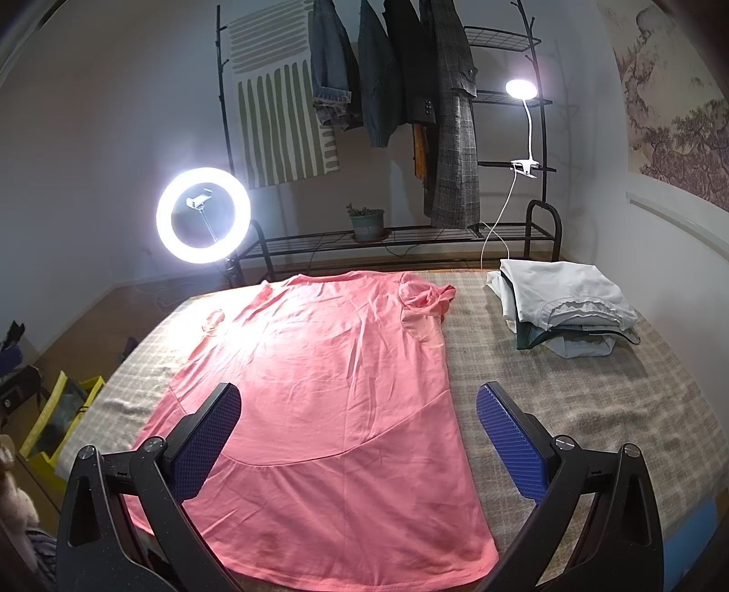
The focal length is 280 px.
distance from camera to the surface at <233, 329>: 20 in.
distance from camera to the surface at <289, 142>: 38 in.
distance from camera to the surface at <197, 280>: 65 in.
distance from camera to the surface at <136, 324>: 49 in.
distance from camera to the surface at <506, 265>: 18 in.
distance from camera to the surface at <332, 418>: 12 in.
